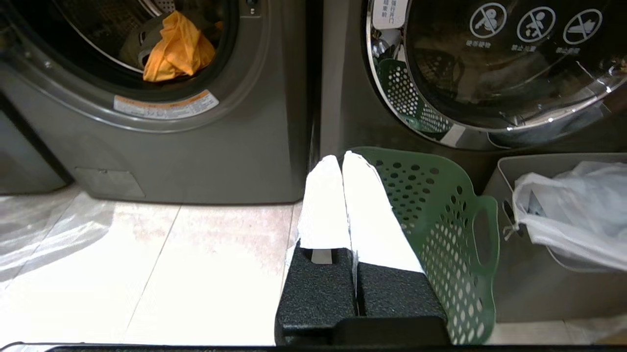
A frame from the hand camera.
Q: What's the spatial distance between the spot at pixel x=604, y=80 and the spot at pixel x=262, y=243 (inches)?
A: roughly 32 in
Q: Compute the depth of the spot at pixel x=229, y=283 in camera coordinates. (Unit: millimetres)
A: roughly 787 mm
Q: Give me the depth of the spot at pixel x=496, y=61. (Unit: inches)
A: roughly 22 in
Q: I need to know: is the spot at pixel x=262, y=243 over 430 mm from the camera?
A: yes
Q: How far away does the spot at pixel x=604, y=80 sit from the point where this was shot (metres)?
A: roughly 0.58 m
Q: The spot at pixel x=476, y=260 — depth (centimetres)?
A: roughly 54 cm
